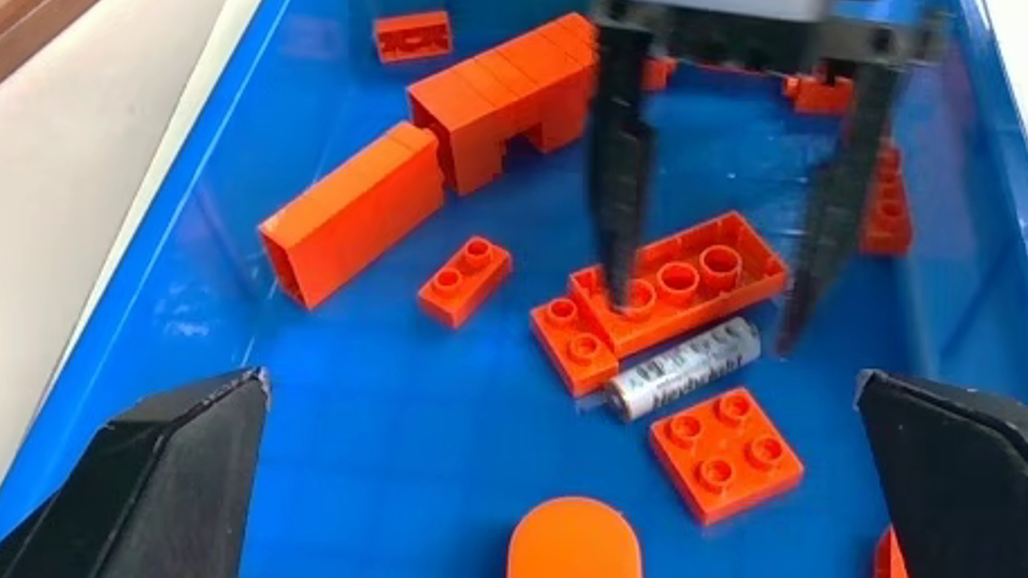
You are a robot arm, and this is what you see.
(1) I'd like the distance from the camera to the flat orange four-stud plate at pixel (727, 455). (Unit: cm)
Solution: 22.3 cm or so.
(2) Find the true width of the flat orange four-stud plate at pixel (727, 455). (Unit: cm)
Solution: I'd put it at 2.8 cm.
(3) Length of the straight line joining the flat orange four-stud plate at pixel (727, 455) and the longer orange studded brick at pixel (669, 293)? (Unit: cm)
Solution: Looks like 5.0 cm.
